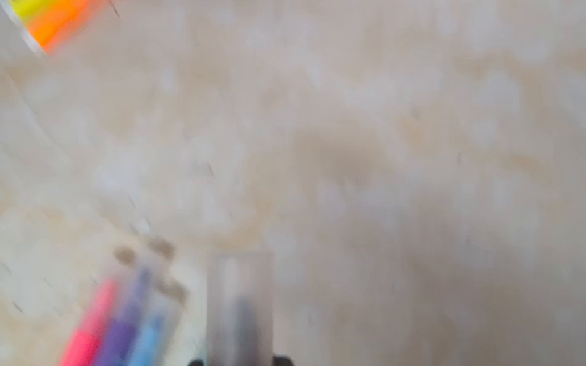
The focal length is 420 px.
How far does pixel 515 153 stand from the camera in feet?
0.805

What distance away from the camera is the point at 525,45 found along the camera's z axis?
10.53 inches

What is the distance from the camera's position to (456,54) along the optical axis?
0.265 m

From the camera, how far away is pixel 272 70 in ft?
0.859

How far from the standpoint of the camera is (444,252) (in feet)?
0.749

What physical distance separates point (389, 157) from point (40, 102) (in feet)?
0.734

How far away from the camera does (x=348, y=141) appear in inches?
9.73

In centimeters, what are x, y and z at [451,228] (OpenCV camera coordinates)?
(8.1, 2.1, 23.2)

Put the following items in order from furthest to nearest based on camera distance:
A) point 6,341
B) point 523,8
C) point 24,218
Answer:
point 523,8
point 24,218
point 6,341

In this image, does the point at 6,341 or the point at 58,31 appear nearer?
the point at 6,341

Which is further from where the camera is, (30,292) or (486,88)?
(486,88)

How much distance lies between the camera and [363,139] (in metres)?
0.248

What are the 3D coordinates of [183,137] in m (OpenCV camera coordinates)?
(-0.068, -0.027, 0.247)

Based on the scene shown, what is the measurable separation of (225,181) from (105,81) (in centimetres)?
10.7

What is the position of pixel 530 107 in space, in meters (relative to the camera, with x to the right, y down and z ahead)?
(0.133, -0.041, 0.254)

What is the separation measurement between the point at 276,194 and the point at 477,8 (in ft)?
0.562

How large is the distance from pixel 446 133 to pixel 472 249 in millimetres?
62

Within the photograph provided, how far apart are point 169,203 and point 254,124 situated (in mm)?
67

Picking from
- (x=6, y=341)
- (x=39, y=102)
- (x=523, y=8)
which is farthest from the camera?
(x=523, y=8)

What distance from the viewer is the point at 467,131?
0.250 metres

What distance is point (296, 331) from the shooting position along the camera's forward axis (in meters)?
0.215

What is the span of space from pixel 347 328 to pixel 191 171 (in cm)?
11.6

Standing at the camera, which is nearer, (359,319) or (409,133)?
(359,319)
